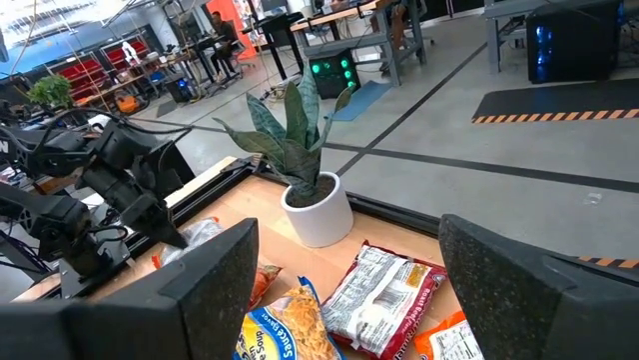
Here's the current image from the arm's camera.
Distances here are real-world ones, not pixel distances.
Measured point to point, the spot at pixel (157, 336) and the spot at pixel (450, 84) are 3401 millimetres apart.
Out of the spot at pixel (586, 189) and the spot at pixel (348, 302), the one further from the camera is the spot at pixel (586, 189).
From the spot at pixel (348, 302) to the spot at pixel (484, 240) it is 302 millimetres.
Checking the spot at pixel (497, 188) against the spot at pixel (157, 336), the farther from the camera turns out to be the spot at pixel (497, 188).
Of the spot at pixel (450, 84) and the spot at pixel (459, 299), the one sitting further away is the spot at pixel (450, 84).
